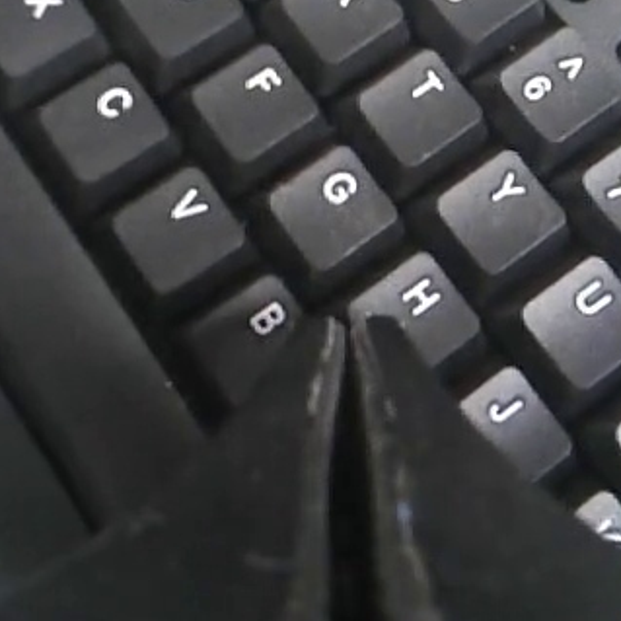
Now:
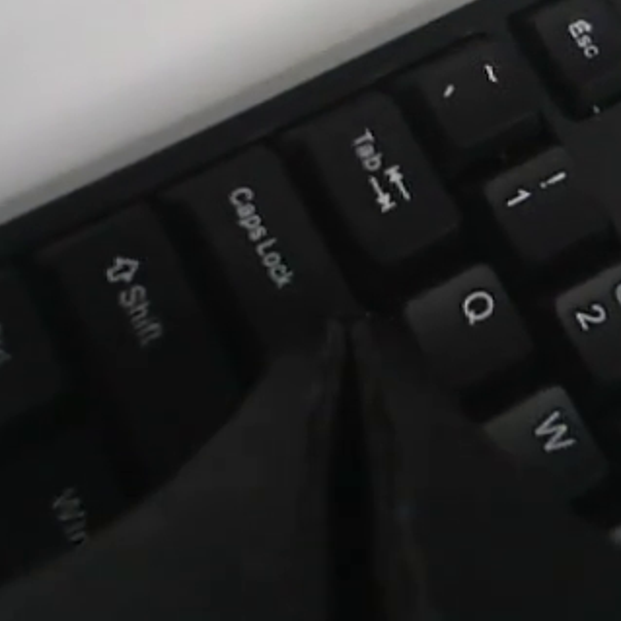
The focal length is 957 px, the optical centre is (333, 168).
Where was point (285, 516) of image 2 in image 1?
on the gripper
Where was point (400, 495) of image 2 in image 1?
on the gripper
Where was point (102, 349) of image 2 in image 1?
out of view
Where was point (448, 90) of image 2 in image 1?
out of view
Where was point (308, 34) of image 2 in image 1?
out of view
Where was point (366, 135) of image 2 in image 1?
out of view
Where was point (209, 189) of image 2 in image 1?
out of view
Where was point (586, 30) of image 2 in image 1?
out of view
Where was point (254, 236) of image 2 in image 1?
out of view
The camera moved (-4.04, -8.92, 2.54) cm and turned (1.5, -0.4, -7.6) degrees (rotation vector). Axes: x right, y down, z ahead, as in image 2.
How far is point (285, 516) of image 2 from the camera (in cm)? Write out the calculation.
In image 1: it moves with the camera, so can't triangulate
Depth by eye: about 7.0 cm
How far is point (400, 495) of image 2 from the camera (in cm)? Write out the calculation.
In image 1: it moves with the camera, so can't triangulate
Depth by eye: about 7.5 cm
